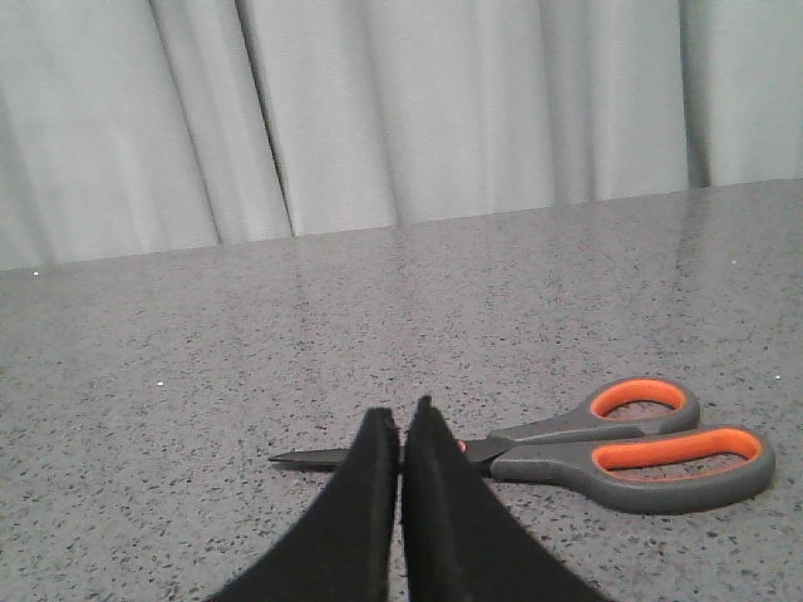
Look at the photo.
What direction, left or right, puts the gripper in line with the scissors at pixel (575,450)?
right
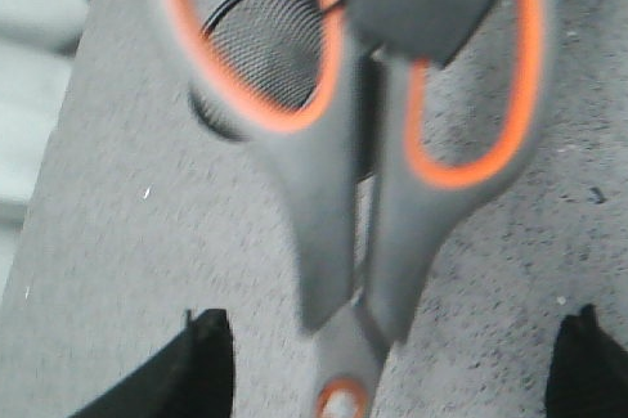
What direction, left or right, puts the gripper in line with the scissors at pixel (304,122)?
left
